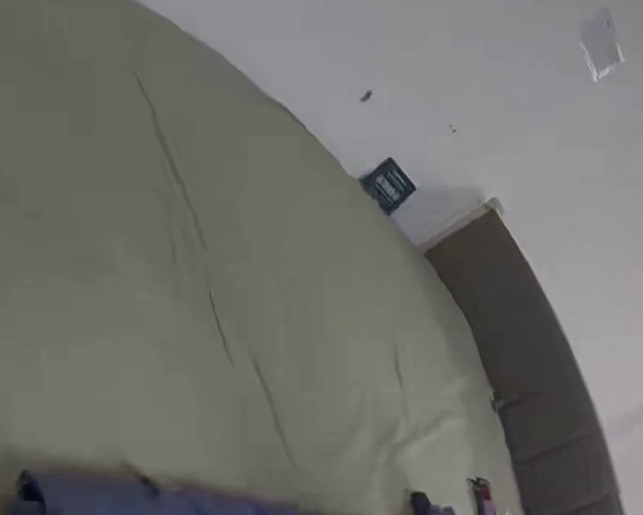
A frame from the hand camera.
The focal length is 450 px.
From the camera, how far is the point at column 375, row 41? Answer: 1143 millimetres
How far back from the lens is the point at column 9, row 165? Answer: 230 millimetres
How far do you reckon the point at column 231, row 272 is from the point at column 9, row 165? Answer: 195 millimetres
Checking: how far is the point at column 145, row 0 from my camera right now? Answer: 906 millimetres
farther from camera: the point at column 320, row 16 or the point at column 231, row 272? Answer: The point at column 320, row 16
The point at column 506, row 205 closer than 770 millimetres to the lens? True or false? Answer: False
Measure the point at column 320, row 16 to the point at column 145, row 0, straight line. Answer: 402 millimetres
